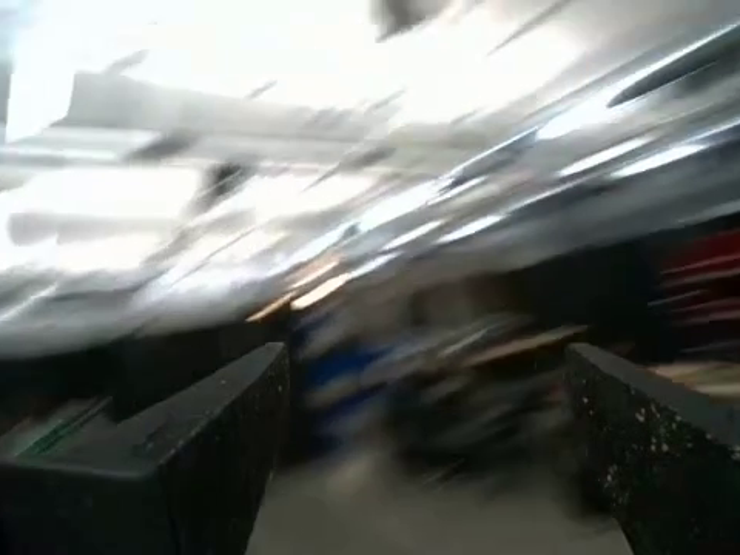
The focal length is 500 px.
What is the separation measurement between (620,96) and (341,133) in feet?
7.465

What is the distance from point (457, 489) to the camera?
3.521m

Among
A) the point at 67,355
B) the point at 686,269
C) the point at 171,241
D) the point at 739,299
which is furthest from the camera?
the point at 171,241

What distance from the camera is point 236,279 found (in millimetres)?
4446

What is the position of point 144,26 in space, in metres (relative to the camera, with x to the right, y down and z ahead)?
(-0.991, -1.101, 2.233)

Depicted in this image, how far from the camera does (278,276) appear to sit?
4474 mm

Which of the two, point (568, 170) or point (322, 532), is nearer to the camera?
point (322, 532)

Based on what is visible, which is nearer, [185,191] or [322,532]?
[322,532]

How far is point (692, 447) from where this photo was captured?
6.7 cm

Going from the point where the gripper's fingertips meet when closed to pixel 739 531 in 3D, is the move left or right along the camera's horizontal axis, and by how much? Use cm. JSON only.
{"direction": "right", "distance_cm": 3.2}

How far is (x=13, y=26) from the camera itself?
211.6cm

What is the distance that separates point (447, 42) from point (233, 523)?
3.024 metres

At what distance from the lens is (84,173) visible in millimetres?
3269

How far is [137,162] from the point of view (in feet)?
10.794

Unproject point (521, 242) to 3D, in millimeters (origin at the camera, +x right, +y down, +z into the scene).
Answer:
(1406, -320, 4560)

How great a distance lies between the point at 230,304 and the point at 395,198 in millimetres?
1743

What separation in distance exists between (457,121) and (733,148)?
2.219 metres

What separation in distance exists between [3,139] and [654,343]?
417.5cm

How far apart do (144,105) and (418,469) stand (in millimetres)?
3186

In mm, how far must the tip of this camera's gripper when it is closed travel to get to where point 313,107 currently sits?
3200

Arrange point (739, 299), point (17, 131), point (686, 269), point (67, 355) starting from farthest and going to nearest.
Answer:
1. point (67, 355)
2. point (686, 269)
3. point (739, 299)
4. point (17, 131)

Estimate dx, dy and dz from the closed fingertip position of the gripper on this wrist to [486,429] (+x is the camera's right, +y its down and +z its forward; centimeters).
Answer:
(90.2, 117.4, 376.2)

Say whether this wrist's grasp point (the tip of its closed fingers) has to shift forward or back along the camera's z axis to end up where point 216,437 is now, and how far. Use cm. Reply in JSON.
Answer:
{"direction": "back", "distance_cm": 3.7}

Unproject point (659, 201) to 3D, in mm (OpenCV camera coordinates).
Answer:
(2532, -669, 4242)

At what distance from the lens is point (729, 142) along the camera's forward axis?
3746mm

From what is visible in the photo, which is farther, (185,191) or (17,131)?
(185,191)

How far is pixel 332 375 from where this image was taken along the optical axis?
4261mm
